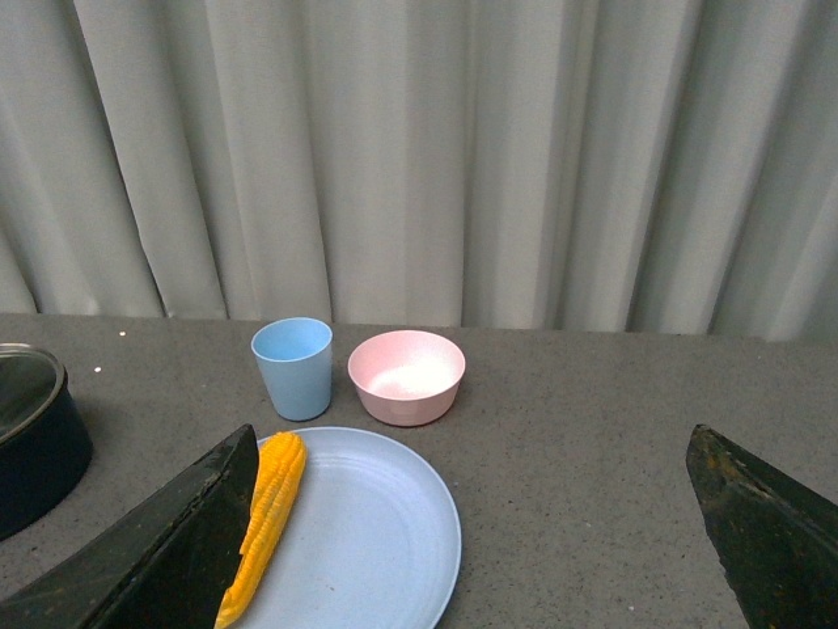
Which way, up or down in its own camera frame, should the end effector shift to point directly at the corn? down
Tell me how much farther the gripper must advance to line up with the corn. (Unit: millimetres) 245
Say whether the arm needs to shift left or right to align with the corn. left
